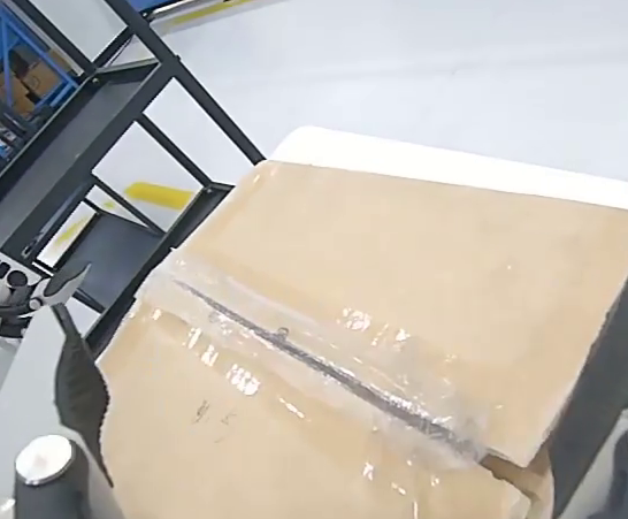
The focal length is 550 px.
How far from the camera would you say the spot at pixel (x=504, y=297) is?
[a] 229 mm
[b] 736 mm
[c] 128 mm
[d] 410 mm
a
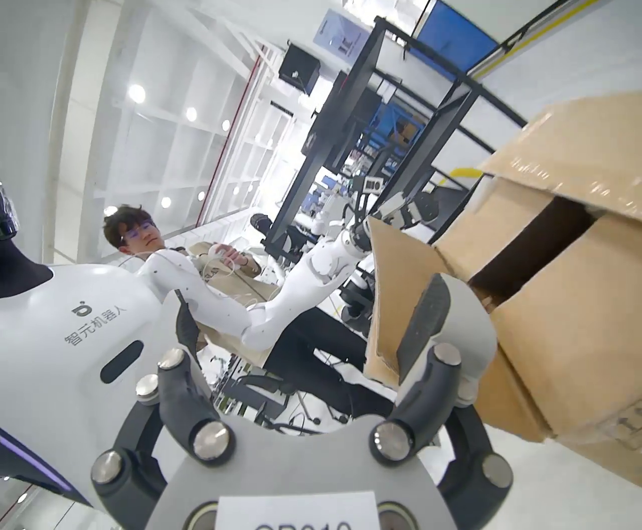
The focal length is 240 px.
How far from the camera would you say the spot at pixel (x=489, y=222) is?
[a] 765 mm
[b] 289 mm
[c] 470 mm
b
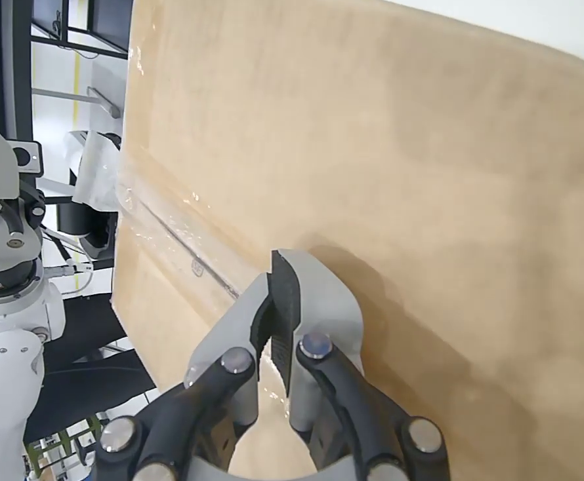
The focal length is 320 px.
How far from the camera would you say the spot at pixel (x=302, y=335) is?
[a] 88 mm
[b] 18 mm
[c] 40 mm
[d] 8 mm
a
